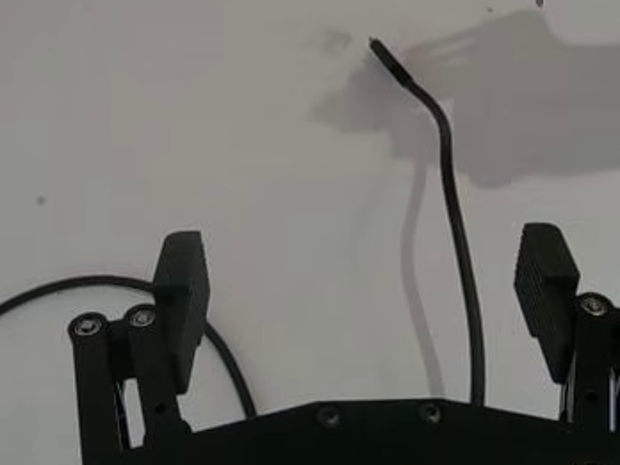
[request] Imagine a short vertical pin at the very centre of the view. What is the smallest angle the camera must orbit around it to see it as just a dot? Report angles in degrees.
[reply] 34 degrees
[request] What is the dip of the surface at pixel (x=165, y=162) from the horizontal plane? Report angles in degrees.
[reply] 0 degrees
